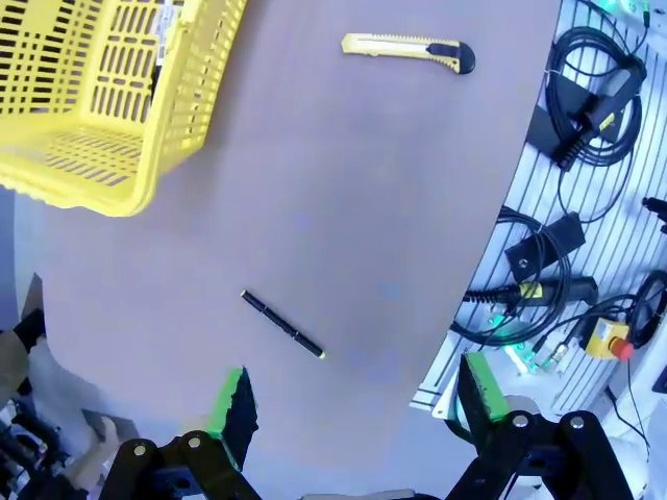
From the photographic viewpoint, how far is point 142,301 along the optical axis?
0.471 metres

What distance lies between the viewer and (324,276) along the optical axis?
0.448m

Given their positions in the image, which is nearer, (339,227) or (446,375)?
(339,227)

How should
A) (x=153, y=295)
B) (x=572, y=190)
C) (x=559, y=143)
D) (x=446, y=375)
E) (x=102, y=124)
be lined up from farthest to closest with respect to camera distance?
(x=446, y=375)
(x=572, y=190)
(x=559, y=143)
(x=153, y=295)
(x=102, y=124)

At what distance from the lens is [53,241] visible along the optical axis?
44.9cm

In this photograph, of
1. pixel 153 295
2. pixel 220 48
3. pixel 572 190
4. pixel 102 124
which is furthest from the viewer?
pixel 572 190

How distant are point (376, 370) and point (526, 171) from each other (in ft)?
1.264

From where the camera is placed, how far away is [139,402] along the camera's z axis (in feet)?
1.749

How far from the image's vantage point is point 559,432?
0.085 metres

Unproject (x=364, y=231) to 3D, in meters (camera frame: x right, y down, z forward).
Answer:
(0.036, -0.024, 0.429)

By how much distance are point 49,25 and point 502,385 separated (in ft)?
2.579

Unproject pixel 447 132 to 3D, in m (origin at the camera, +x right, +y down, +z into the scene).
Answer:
(0.127, -0.133, 0.390)

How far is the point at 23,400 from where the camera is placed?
1.740 m

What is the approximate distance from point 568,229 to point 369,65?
43.0 centimetres

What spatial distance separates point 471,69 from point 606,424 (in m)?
0.792

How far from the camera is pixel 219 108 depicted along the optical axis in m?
0.390

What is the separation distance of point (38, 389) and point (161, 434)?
0.901m

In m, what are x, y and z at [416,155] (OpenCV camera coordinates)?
(0.093, -0.107, 0.400)

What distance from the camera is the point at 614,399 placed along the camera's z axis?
62.5cm

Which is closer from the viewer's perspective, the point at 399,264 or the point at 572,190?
the point at 399,264

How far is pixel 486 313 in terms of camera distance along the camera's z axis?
0.602 metres

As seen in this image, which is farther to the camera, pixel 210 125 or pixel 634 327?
pixel 634 327

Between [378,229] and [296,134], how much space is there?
0.141 m
